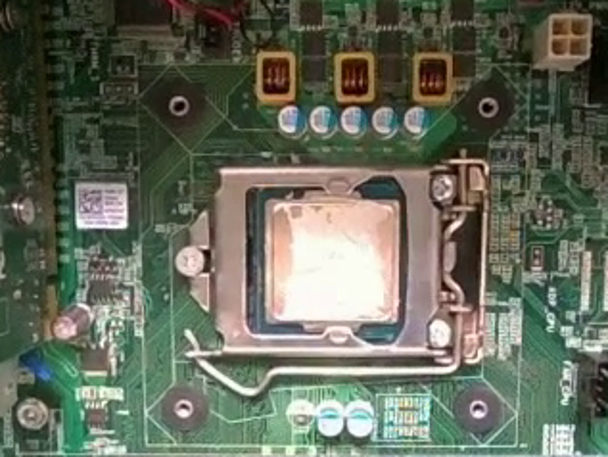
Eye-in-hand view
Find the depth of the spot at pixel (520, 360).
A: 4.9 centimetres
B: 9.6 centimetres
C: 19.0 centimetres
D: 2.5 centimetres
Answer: C
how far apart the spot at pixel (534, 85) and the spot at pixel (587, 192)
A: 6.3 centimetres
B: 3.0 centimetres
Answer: B
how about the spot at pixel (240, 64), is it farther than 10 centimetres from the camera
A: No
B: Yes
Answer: B
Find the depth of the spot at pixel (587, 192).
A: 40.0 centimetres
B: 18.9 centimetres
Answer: B
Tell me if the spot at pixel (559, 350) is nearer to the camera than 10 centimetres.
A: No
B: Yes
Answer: A
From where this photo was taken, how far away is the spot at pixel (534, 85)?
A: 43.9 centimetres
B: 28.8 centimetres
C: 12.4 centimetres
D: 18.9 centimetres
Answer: D
